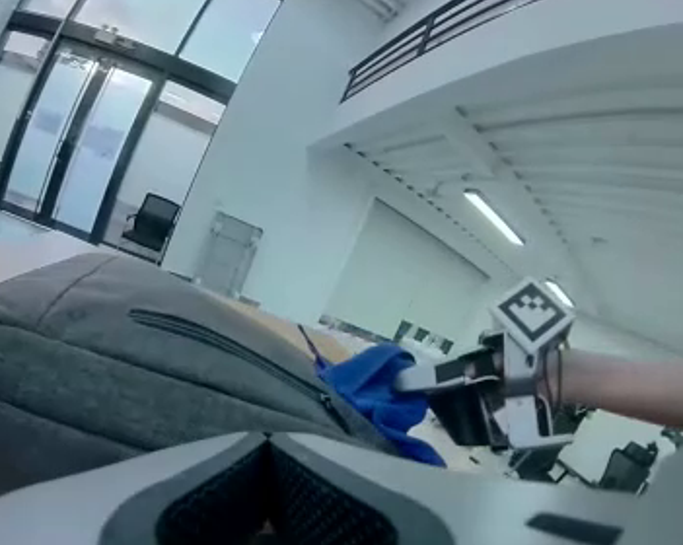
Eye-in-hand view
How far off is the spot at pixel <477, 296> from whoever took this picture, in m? Around 5.912 m
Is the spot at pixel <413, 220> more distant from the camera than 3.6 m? Yes
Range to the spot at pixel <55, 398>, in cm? Around 8.3 cm
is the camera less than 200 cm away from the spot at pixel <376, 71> No
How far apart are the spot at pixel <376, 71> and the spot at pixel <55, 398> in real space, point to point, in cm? Around 397.7 cm
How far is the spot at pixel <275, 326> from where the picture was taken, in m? Around 0.831 m
